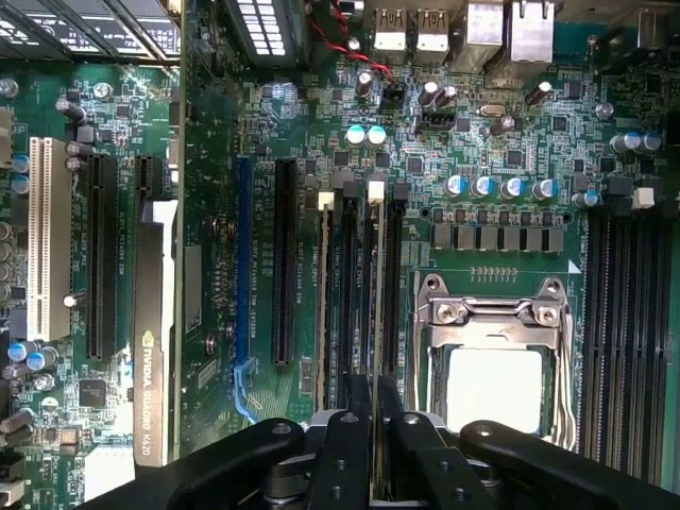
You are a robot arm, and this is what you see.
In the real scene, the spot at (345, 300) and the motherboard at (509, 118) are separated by 10.6 cm, point to point.
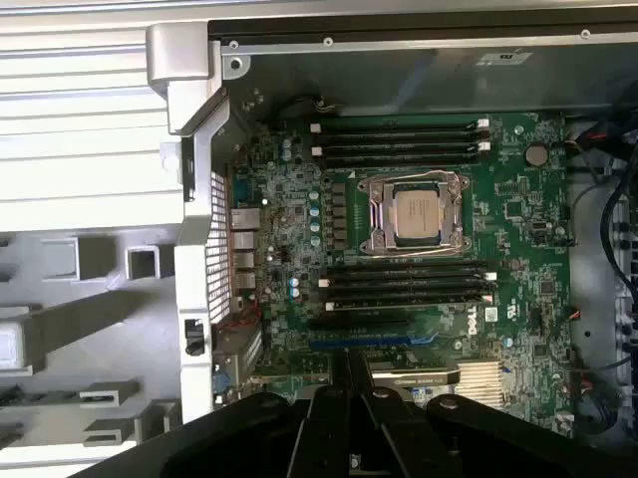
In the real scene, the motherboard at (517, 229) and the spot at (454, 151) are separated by 9.2 cm, point to point.
